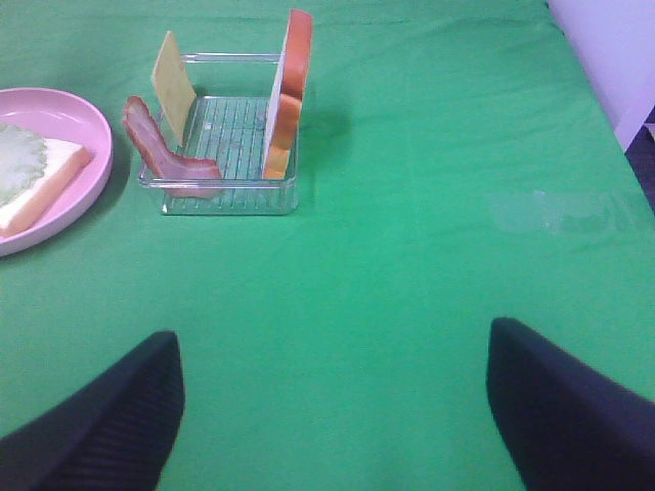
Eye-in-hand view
### If a divider is placed between the cheese slice located at (67,158) and the bacon strip located at (167,164), on which side of it in the image does the bacon strip located at (167,164) end up, left or right?
right

### In a horizontally flipped copy of this image, which side of the cheese slice located at (67,158) would the bacon strip located at (167,164) be on, right or left?
left

